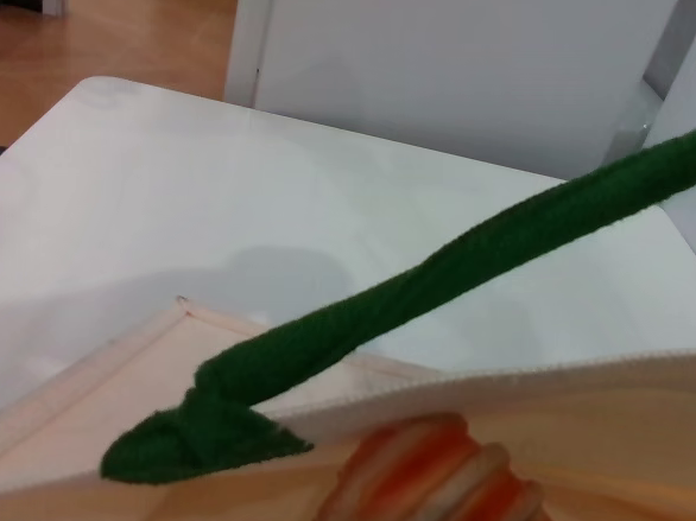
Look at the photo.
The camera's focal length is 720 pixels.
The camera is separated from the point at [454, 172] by 0.70 m.
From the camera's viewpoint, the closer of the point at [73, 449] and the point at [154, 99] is the point at [73, 449].
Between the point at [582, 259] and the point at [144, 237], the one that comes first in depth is the point at [144, 237].
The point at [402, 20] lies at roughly 0.70 m from the camera.
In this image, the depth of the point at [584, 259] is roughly 0.62 m.
